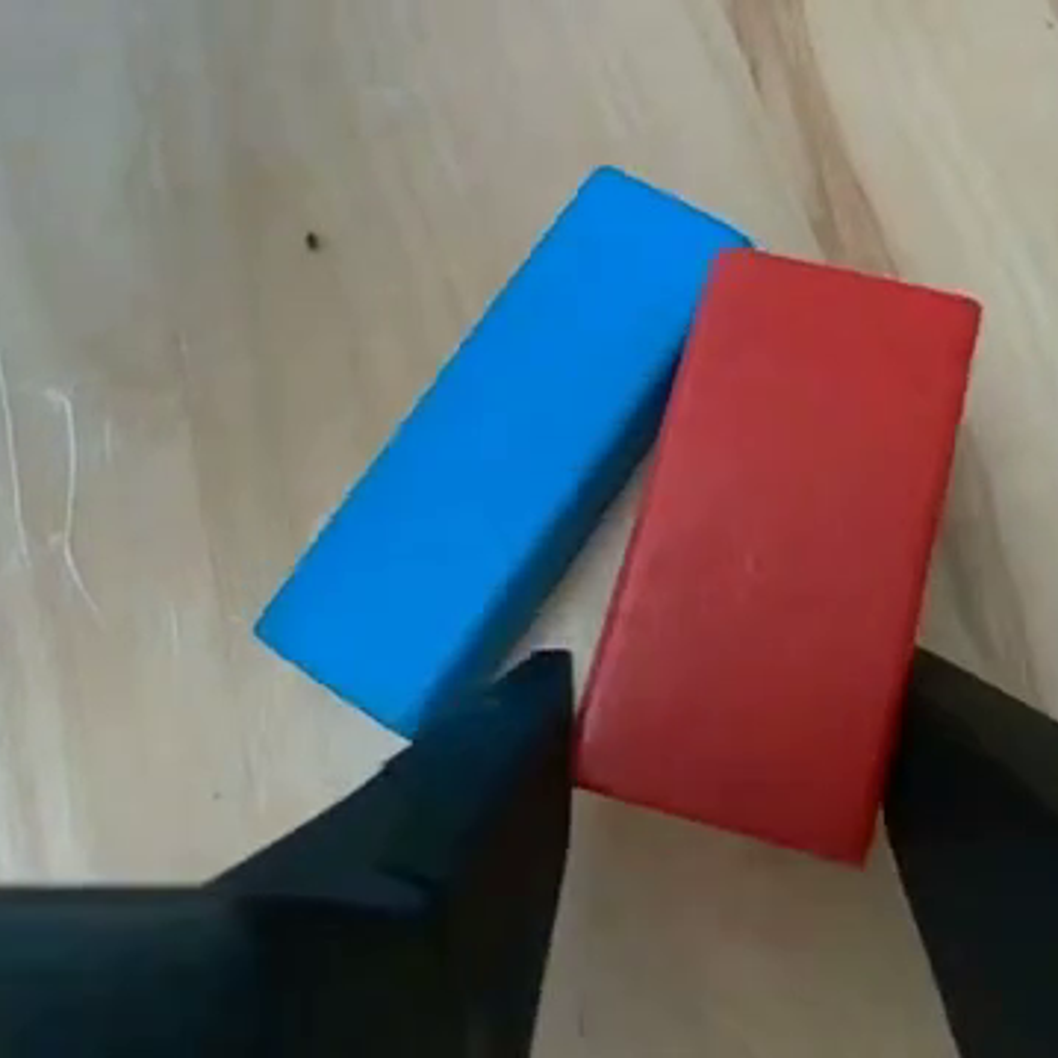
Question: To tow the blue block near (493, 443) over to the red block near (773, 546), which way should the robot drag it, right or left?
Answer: Right

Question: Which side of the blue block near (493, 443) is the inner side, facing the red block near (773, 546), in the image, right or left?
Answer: Right

